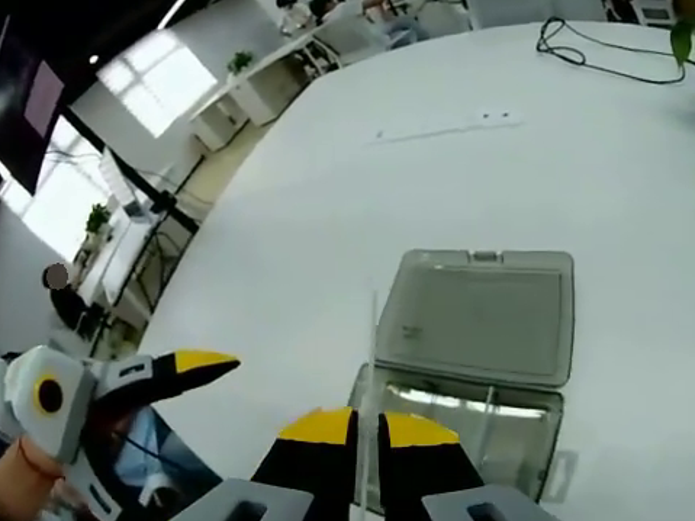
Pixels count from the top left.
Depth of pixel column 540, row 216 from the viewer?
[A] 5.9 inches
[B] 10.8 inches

[B]

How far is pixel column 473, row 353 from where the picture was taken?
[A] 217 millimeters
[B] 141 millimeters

[A]

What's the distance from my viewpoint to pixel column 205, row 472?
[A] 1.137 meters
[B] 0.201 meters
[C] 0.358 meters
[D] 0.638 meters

[D]

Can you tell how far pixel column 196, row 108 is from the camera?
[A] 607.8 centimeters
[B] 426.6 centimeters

[B]

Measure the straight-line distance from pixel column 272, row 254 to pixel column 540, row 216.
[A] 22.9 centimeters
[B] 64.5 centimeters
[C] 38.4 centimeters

[C]

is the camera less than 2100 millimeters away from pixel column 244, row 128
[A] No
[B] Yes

[A]

